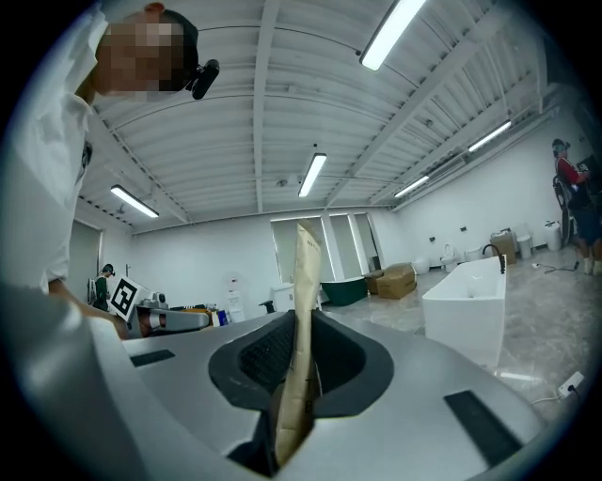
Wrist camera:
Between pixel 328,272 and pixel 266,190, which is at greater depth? Pixel 328,272
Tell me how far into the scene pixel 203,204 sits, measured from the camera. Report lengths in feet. 9.4 ft
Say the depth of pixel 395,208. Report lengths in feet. 15.4 ft
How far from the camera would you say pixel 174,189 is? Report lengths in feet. 6.8 ft
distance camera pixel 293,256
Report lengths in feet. 12.8 ft
